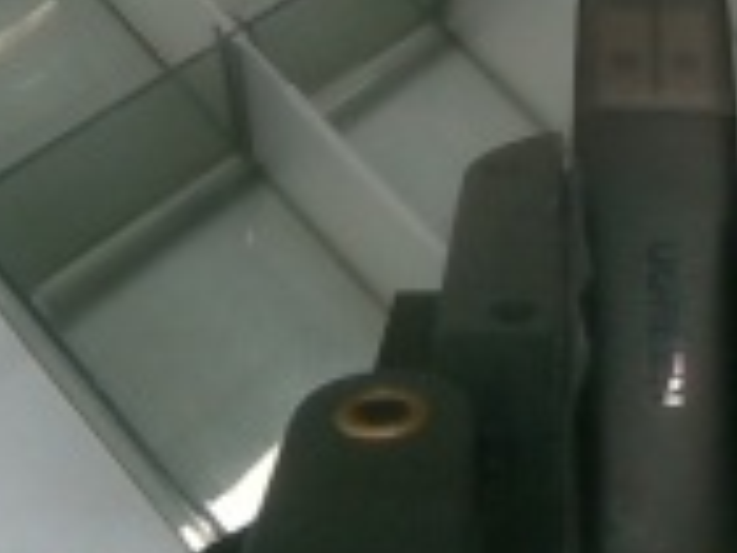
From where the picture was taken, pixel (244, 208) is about 21.5 cm away.
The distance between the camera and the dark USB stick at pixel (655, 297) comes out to 9.2 cm.
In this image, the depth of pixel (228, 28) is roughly 18.1 cm.
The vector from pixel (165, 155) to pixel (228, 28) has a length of 2.8 cm.
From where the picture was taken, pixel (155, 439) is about 20.0 cm away.
